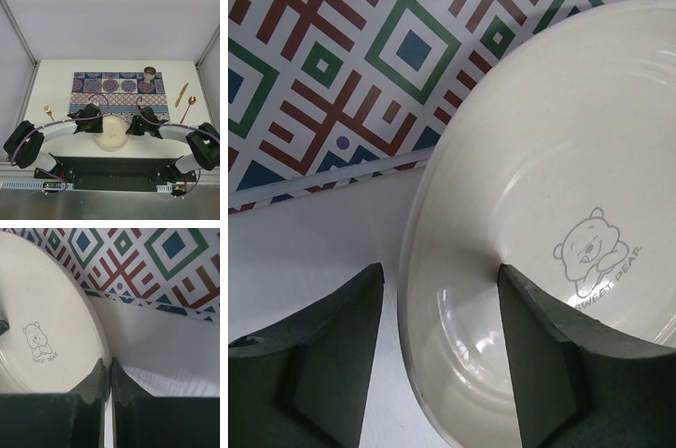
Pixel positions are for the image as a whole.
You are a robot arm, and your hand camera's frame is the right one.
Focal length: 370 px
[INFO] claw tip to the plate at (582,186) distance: 72 millimeters
